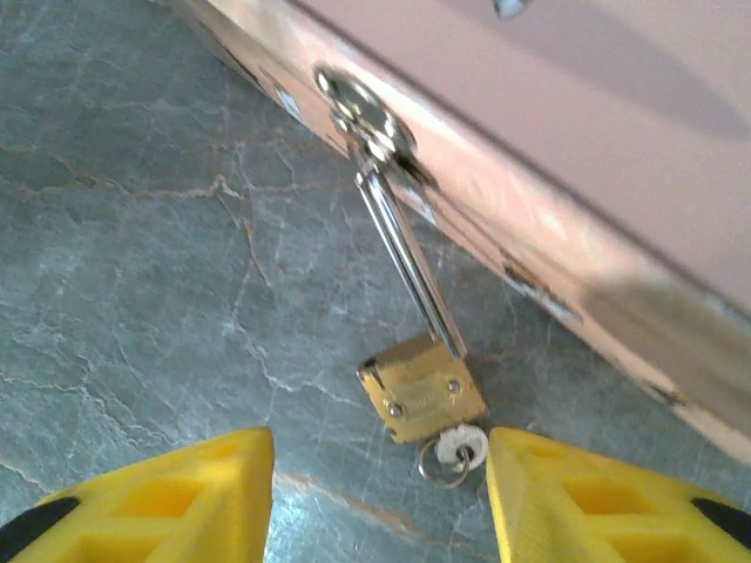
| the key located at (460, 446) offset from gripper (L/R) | Right by 0.024 m. |
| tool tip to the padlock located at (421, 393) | 0.036 m. |
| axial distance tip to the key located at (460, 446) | 0.032 m. |
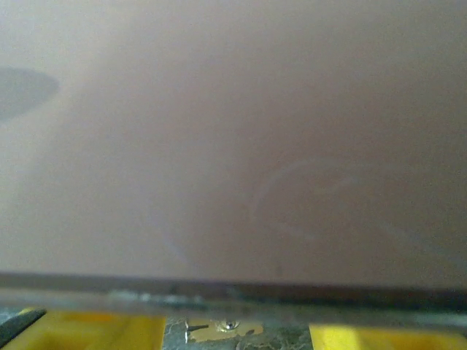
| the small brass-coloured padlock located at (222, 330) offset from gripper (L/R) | Left by 0.005 m. |
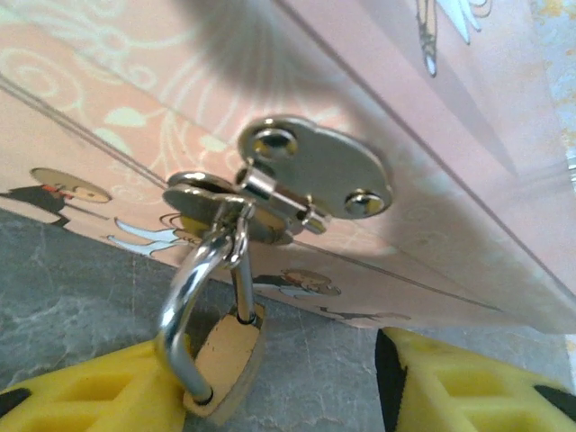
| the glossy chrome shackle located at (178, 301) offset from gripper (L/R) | Left by 0.016 m. |
